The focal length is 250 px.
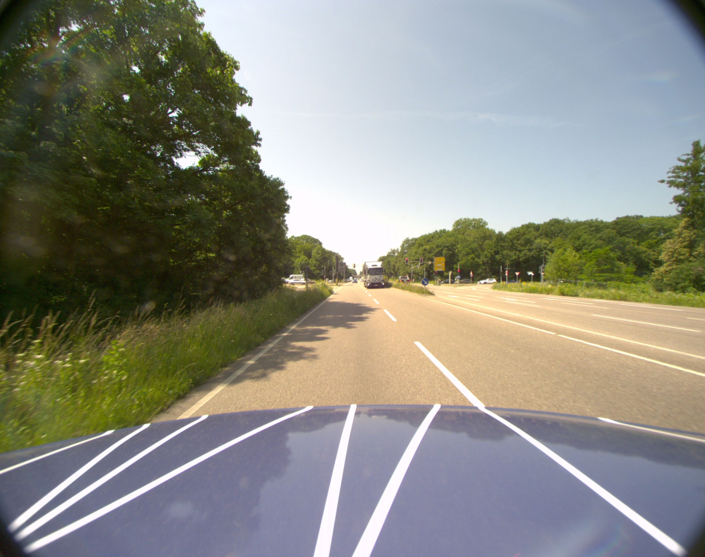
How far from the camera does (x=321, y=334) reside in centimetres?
748

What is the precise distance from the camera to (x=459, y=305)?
13.6 meters

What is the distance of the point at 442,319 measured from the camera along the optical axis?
9.42 metres

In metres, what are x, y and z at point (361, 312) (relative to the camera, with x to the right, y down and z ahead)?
(0.38, 1.51, 12.16)

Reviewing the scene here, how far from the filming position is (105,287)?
11296 mm

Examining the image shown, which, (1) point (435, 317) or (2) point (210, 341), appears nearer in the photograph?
(2) point (210, 341)

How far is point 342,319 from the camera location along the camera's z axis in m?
10.1

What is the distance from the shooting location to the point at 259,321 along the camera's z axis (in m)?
7.86

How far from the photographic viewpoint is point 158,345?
4.35 meters

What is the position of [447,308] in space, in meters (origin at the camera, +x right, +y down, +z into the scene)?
(4.76, 1.36, 12.62)

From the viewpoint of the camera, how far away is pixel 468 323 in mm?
8664

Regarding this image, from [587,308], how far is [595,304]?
15.3 feet

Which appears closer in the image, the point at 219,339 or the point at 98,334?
the point at 219,339

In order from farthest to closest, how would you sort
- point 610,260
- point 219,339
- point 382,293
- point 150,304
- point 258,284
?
point 610,260 > point 382,293 > point 258,284 > point 150,304 > point 219,339

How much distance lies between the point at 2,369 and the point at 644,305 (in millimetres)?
29866

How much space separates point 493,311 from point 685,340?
539 centimetres

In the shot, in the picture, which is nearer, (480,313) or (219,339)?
(219,339)

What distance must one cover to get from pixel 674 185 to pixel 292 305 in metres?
60.3

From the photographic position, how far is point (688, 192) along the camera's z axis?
116 ft

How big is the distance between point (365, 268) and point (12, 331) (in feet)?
105

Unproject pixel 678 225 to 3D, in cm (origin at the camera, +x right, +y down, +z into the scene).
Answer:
(4687, -812, 3574)

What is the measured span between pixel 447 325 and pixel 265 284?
20.3 meters

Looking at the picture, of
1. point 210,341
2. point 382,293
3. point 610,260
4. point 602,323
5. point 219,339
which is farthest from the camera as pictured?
point 610,260
